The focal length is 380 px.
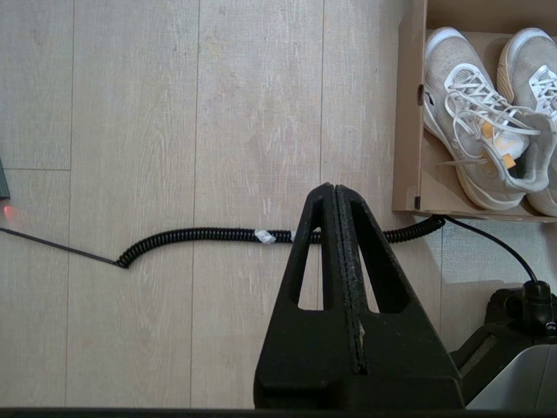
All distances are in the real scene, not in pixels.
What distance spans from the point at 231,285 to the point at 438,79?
0.47 metres

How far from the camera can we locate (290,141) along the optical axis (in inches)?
25.32

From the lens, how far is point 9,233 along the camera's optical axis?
65.4cm

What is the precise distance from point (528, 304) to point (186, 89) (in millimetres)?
586

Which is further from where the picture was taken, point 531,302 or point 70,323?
point 70,323

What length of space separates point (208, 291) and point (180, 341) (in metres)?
0.09

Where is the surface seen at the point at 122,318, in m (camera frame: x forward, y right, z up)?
(0.644, -0.261, -0.183)

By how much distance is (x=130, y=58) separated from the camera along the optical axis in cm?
65.3

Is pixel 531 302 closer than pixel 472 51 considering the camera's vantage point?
Yes

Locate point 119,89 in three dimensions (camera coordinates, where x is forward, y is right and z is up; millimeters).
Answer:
(652, -266, 200)

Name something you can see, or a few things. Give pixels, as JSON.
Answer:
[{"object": "coiled cable", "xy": [208, 235]}]

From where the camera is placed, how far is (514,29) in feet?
1.98

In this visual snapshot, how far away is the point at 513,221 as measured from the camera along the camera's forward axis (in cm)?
62.3

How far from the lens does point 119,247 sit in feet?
2.12

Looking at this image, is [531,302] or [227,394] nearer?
[531,302]

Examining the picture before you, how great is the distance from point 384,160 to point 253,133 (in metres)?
0.23

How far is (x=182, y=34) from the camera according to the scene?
653 millimetres

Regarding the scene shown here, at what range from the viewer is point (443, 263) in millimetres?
628
